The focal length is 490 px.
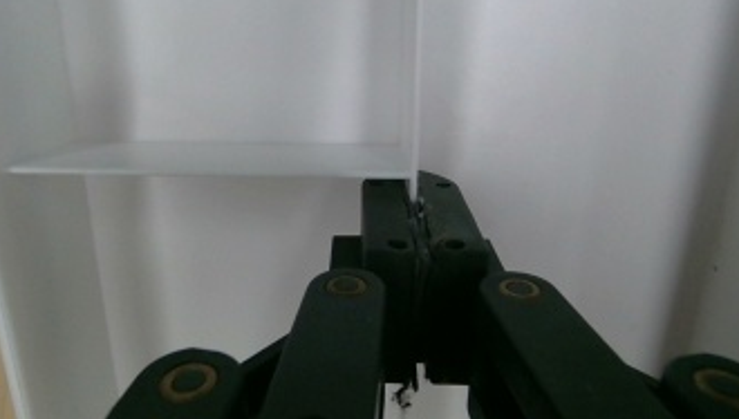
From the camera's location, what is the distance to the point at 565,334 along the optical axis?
6.5 centimetres

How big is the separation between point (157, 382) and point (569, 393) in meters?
0.047

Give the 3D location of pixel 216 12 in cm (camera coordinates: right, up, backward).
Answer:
(-5.2, 6.6, -16.0)

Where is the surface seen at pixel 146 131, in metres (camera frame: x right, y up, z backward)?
(-0.079, 0.028, -0.171)

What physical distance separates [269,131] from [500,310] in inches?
4.73

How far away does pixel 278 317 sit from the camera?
0.611 feet

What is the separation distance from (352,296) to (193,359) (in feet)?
0.076

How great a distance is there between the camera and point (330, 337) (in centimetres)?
6.4

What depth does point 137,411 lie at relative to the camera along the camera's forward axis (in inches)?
2.08

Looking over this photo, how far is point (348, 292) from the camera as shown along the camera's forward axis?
7.4 centimetres

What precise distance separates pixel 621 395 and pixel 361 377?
2.9 cm

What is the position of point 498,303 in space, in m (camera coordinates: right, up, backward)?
(0.019, -0.014, -0.073)

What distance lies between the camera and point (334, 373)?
5.8cm

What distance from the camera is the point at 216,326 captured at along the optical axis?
0.617 feet

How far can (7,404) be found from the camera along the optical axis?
0.317m

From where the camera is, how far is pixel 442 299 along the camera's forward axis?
8.6 centimetres
